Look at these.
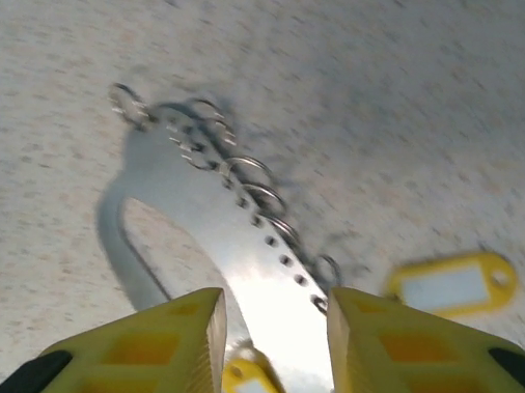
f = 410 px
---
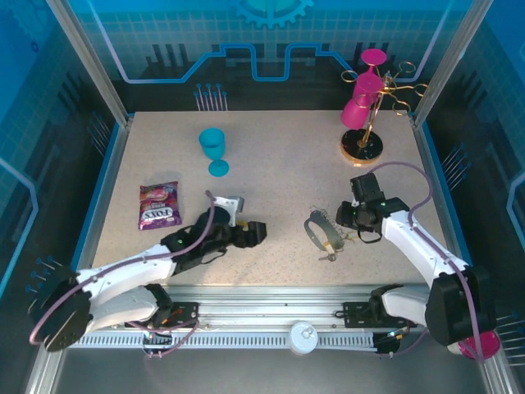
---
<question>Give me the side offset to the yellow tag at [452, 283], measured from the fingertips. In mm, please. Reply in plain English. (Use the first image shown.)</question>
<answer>Should be 70mm to the right.</answer>
